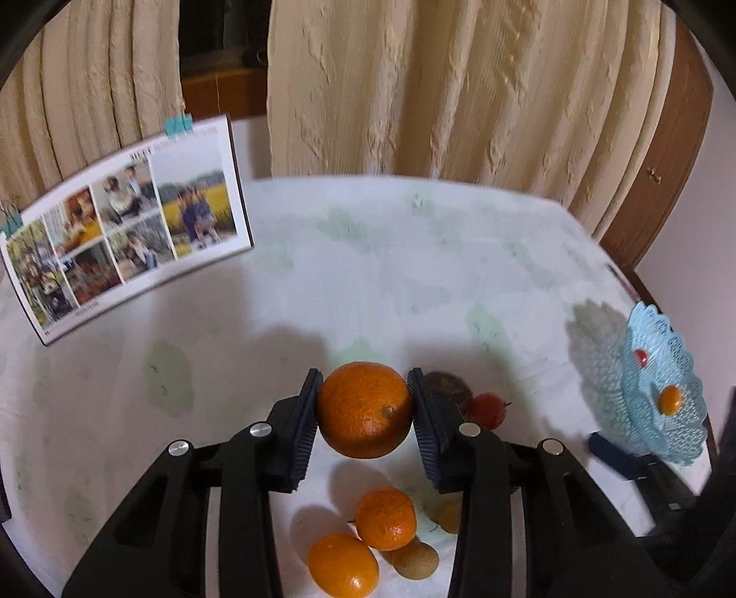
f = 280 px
Question: From the camera, how far is the white patterned tablecloth at pixel (391,257)? Tell me briefly.
Answer: It's roughly 0.290 metres from the lens.

Question: How far does the surface at (276,317) sit from the dark fruit at pixel (448,386)? Tell me briefly.
Answer: It's about 0.146 metres.

Question: Give the depth of the surface at (432,158) relative to the camera. Tell me briefly.
Answer: Approximately 0.525 metres.

Question: How far does the camera sit from the red fruit at pixel (490,410)? Tell me briefly.
Answer: Roughly 0.170 metres from the viewpoint.

Question: Between the dark fruit at pixel (448,386) and the surface at (367,317), which is nearer the lens? Tell me briefly.
Answer: The dark fruit at pixel (448,386) is closer.

Question: depth check: the surface at (226,87) vs the surface at (175,349), which is farther
Tell me briefly.
Answer: That's the surface at (226,87).

Question: How far is it from the red fruit at pixel (490,410) over to the white patterned tablecloth at pixel (391,257)? Tell me briefly.
Answer: roughly 0.180 metres

Question: Which is closer to the camera if you compare the surface at (276,317) and the surface at (227,420)? Tell me briefly.
Answer: The surface at (227,420) is the nearer one.

